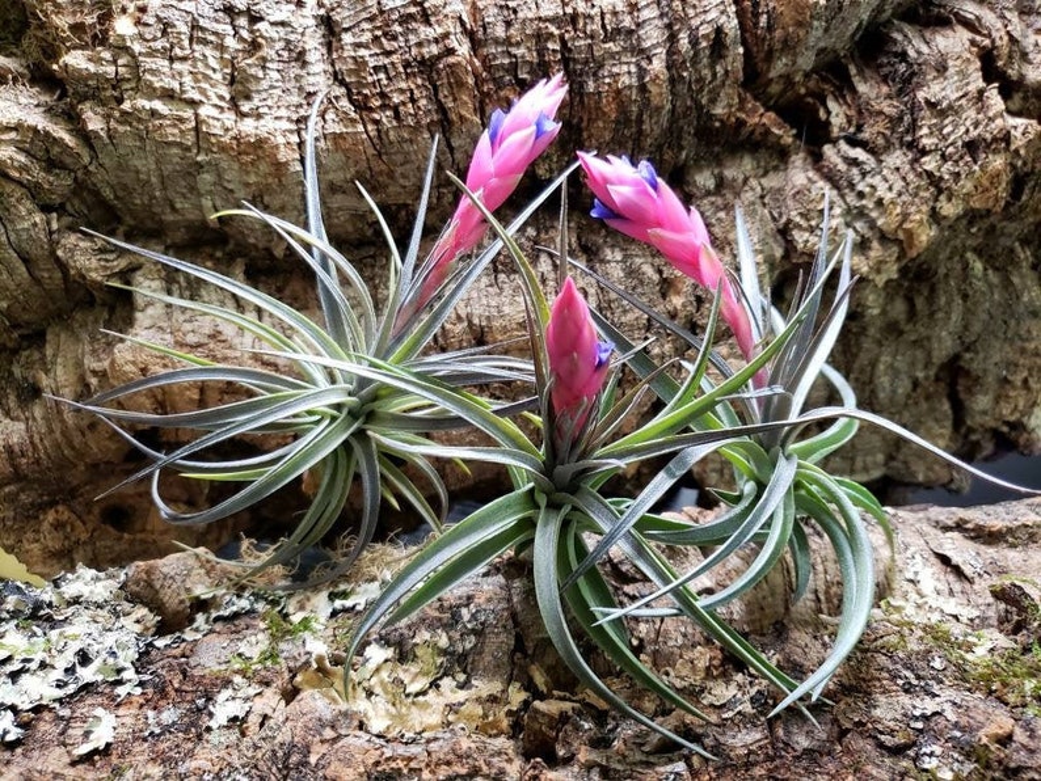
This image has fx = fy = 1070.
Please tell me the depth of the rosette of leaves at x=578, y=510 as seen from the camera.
Approximately 309 mm.
